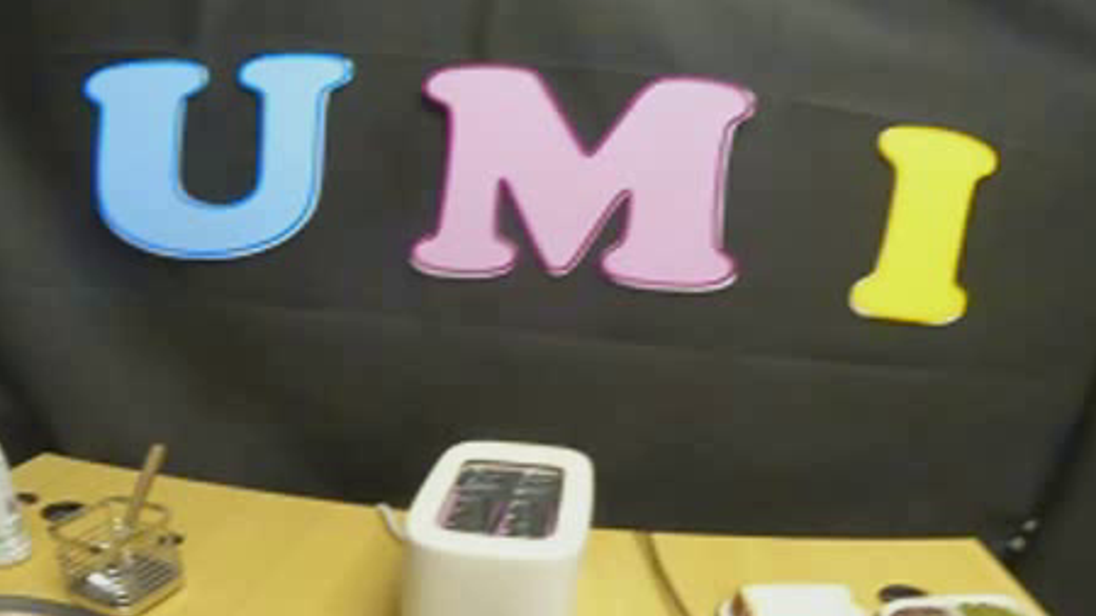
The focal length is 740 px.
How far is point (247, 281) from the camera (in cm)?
83.4
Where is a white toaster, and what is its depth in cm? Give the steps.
Location: (505, 512)
Edges: (408, 547), (580, 565)
Apparent span = sqrt((580 - 408)^2 + (565 - 547)^2) = 173 px
Real span ≈ 11.4 cm
Distance from the camera = focal length * real span / apparent span = 740 * 11.4 / 173 = 48.8 cm
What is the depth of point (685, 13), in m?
0.693
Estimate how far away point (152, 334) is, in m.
0.868
